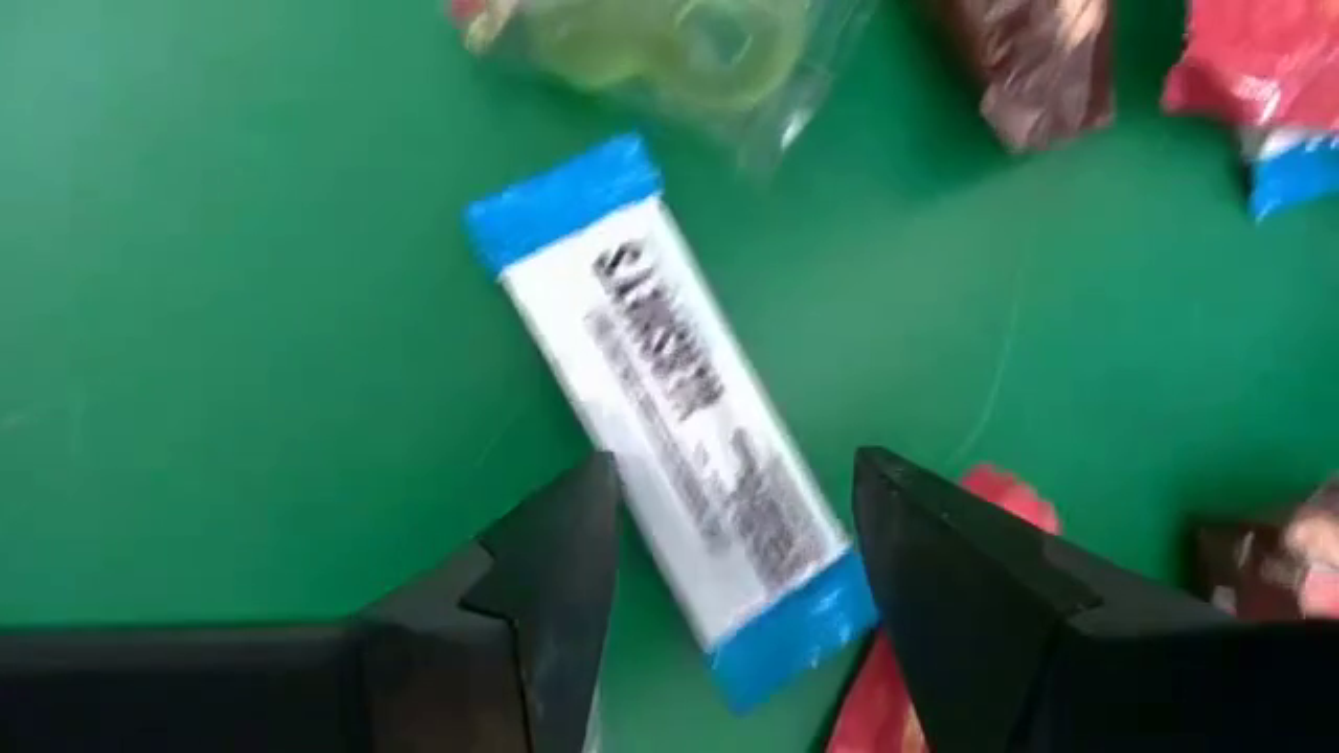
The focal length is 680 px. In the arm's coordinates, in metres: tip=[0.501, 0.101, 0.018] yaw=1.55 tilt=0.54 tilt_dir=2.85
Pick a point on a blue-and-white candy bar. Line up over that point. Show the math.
Blue-and-white candy bar: pixel (670, 408)
Going straight down, the gripper lands at: (724, 490)
Offset right in the image ≈ -0.009 m
Offset up in the image ≈ 0.014 m
Image right, in the arm's axes = (cos(yaw), sin(yaw)) = (cos(1.55), sin(1.55)) = (0.021, 1.000)
Image up, in the arm's axes = (-sin(yaw), cos(yaw)) = (-1.000, 0.021)
Move = offset right × image right + offset up × image up = -0.009 × (0.021, 1.000) + 0.014 × (-1.000, 0.021) = (-0.014, -0.009) m
New position = tip + move = (0.501, 0.101) + (-0.014, -0.009) = (0.487, 0.092) m
Distance to move = √((-0.014)² + (-0.009)²) = 0.017 m
Lined up to begin with (within 0.02 m)? 0.017 < 0.02, so yes
